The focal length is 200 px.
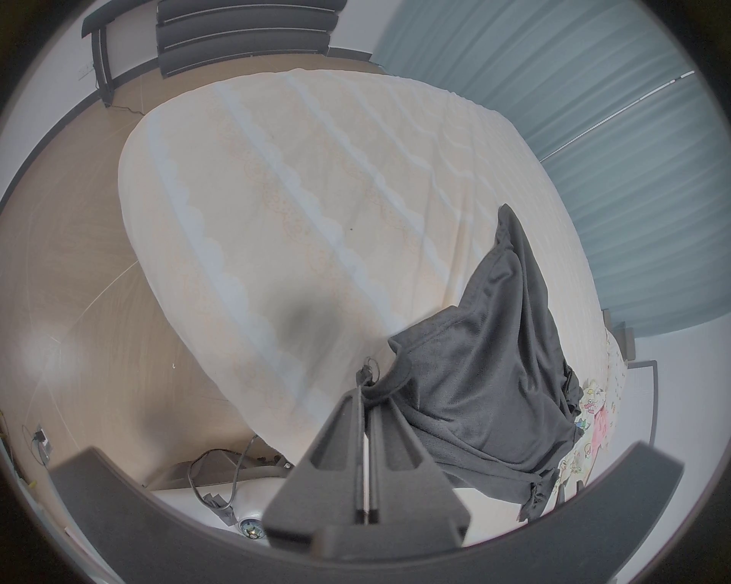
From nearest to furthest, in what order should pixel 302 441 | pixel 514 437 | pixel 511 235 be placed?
pixel 302 441
pixel 514 437
pixel 511 235

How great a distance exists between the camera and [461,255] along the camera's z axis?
18.8cm

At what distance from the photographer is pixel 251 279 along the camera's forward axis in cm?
10.9

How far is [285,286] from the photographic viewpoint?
11.7 centimetres

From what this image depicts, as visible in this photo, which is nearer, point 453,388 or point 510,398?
point 453,388

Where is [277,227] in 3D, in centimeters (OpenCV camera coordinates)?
(-5.8, -4.3, 12.2)

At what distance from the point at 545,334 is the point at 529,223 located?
23.5 centimetres

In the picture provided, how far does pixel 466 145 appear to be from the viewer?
274 millimetres

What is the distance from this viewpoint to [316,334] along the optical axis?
11.9cm

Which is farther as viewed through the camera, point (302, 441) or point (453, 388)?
point (453, 388)

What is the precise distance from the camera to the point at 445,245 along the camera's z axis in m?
0.183

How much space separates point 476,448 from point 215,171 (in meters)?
0.316

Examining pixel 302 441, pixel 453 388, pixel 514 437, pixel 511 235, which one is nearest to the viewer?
pixel 302 441

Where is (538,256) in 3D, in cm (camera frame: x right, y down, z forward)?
(32.9, -6.7, 29.6)

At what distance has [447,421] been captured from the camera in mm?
131

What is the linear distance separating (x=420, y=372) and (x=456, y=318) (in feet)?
0.180

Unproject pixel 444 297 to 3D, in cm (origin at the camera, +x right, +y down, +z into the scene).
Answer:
(7.0, 0.5, 16.8)

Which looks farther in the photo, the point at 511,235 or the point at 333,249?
the point at 511,235

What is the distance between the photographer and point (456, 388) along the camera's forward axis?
0.459ft

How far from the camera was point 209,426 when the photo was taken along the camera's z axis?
0.372 m

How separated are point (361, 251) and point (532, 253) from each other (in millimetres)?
285

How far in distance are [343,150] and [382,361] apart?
7.25 inches

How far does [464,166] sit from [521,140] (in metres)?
0.929
